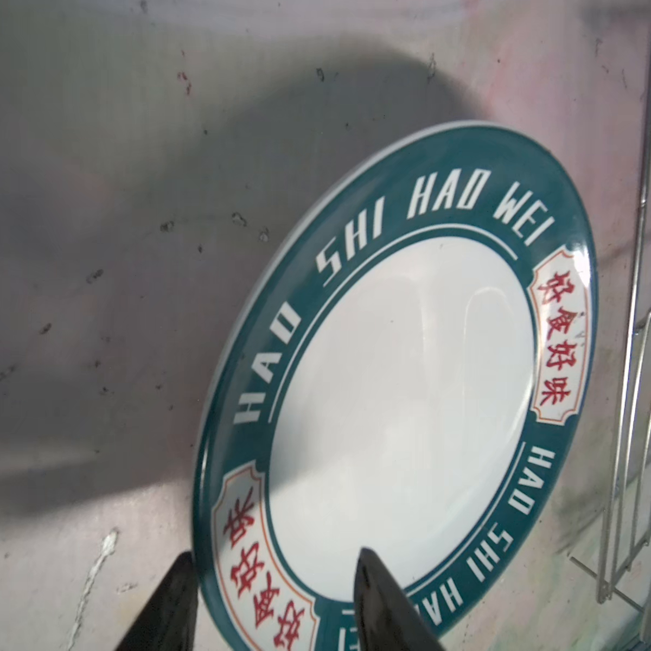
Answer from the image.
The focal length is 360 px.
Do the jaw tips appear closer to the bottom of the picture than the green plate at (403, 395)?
yes
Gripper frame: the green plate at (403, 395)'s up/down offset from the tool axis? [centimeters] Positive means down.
-1.3
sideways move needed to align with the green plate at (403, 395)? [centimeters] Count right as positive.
5.0
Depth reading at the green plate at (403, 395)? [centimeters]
13.8
